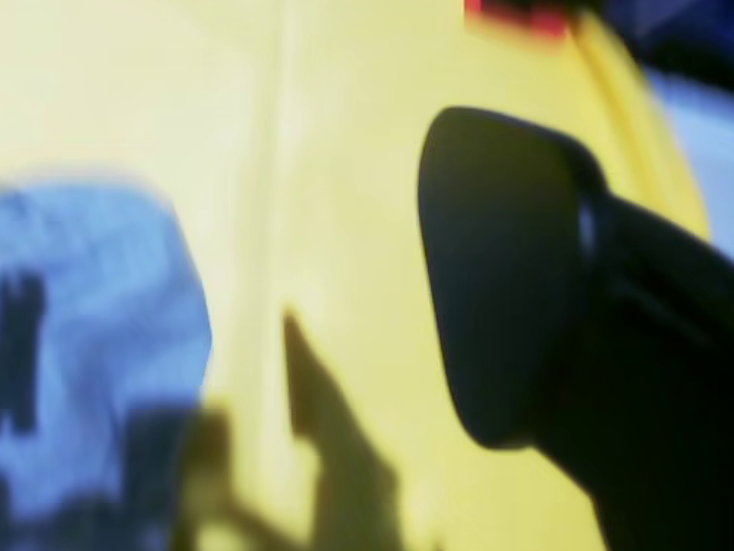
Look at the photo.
camera to the shirt @ (38, 392) distance pls
Answer in cm.
Answer: 27.0 centimetres.
Distance of pixel (163, 282) from the lens? Answer in cm.
Answer: 30.6 centimetres.
How far into the scene is pixel (566, 506), counting from the camera? Answer in cm.
Answer: 35.7 centimetres.
what is distance of pixel (199, 243) to the camera
Answer in cm.
Answer: 32.0 centimetres.
Quick one: pixel (62, 62) nearer the lens than pixel (391, 236)?
Answer: Yes.
How far back from the lens is pixel (106, 362)? Answer in cm.
Answer: 28.5 centimetres.
